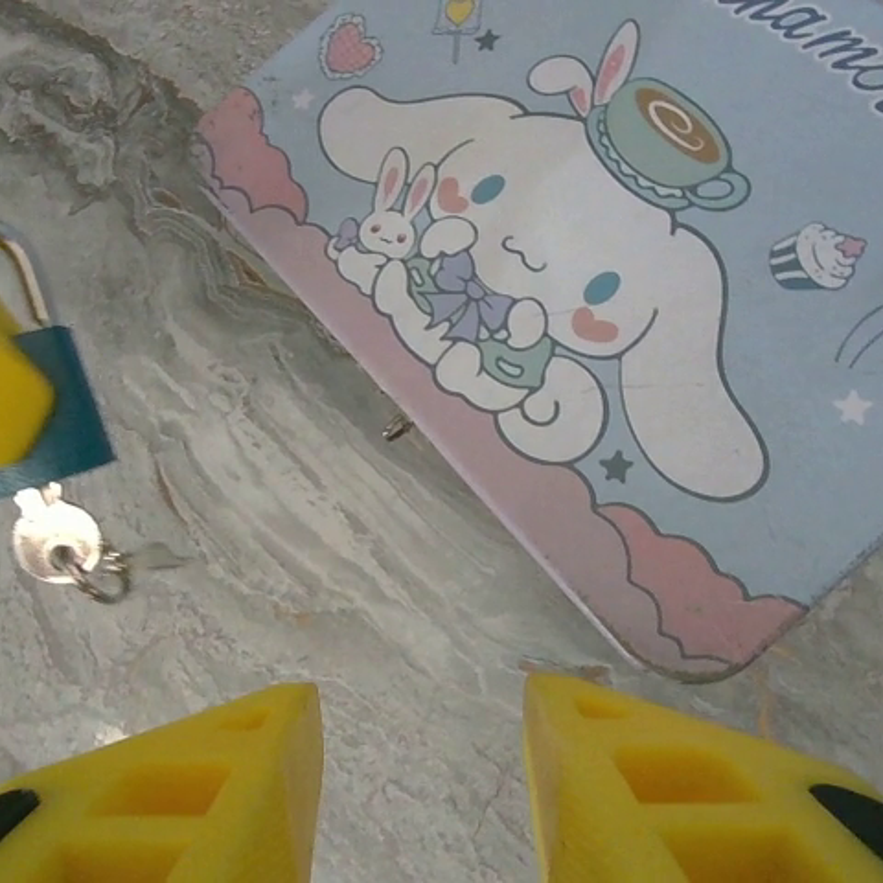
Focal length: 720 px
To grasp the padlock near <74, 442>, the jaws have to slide left.
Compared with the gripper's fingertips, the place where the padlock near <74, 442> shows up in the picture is higher.
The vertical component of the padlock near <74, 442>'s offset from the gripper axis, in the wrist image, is 0.9 in up.
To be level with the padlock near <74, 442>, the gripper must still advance 1.4 in.
